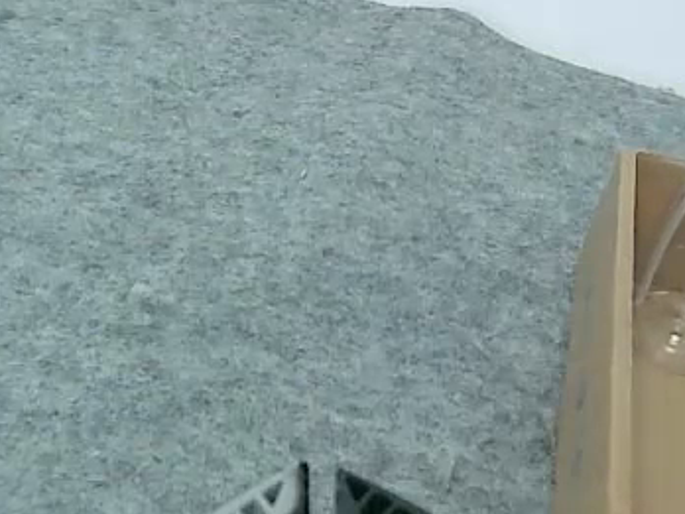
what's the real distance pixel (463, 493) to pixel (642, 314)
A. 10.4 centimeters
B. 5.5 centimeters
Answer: A. 10.4 centimeters
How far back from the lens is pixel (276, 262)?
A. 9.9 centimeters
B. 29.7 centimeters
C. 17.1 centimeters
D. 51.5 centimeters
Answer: B. 29.7 centimeters
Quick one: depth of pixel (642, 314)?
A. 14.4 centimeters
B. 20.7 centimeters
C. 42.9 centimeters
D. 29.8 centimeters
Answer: D. 29.8 centimeters
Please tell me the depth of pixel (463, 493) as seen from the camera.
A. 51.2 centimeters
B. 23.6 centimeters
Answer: B. 23.6 centimeters
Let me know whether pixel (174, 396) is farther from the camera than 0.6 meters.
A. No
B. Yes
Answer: A. No
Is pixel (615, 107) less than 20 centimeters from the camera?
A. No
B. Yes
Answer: A. No
